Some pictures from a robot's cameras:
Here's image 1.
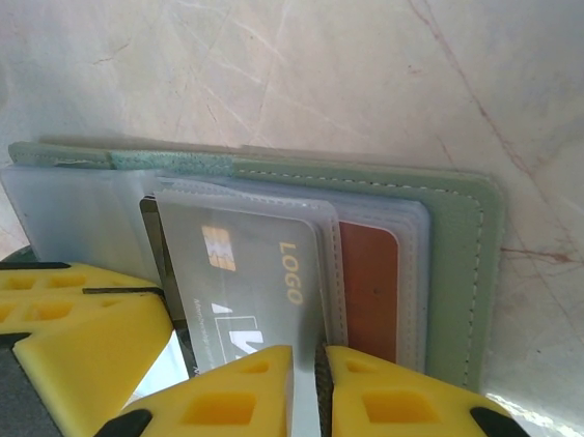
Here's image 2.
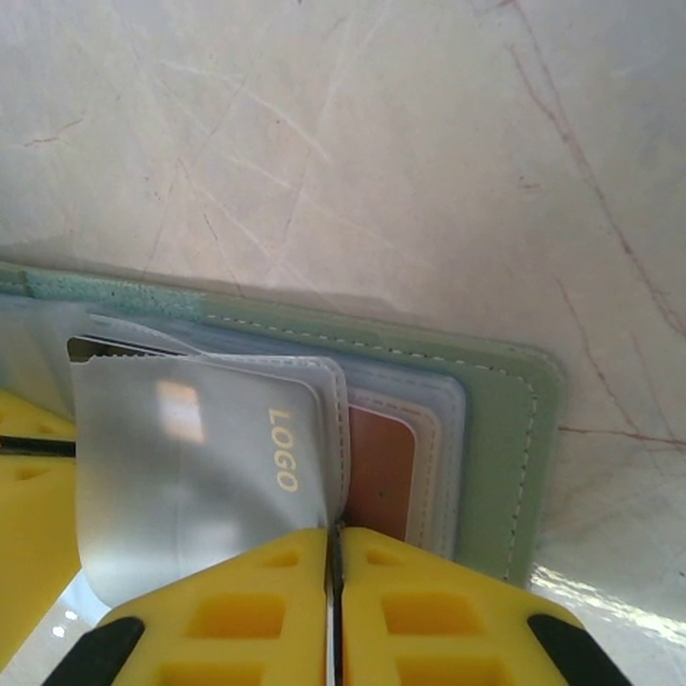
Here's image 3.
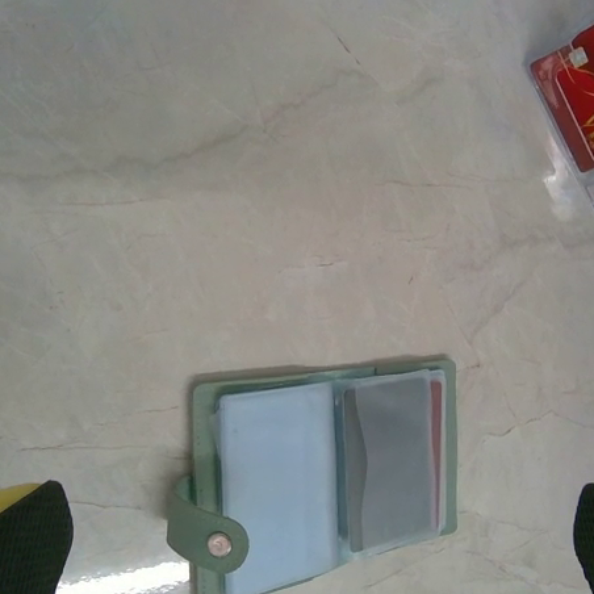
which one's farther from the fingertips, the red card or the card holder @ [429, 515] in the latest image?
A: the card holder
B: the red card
B
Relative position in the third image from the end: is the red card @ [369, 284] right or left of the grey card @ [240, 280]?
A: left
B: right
B
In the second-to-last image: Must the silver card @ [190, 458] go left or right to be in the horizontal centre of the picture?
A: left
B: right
B
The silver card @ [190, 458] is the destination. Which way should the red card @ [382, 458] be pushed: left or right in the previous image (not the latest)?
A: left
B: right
A
